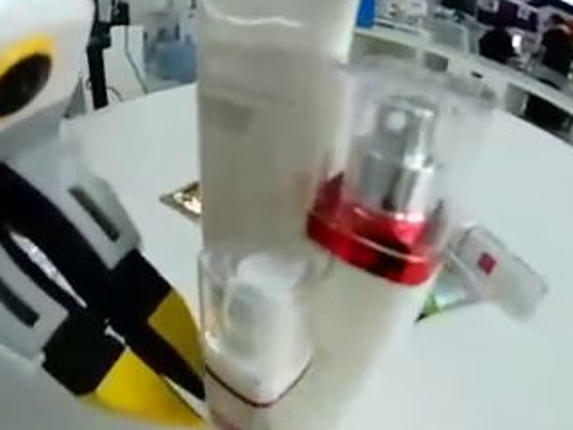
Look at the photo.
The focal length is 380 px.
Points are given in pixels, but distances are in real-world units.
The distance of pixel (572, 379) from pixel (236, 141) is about 277mm.
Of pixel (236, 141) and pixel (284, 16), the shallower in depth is pixel (284, 16).
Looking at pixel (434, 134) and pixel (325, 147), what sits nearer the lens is pixel (434, 134).
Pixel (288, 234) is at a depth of 117mm.
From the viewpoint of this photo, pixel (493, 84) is 1908mm away.
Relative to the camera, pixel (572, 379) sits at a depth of 196mm.
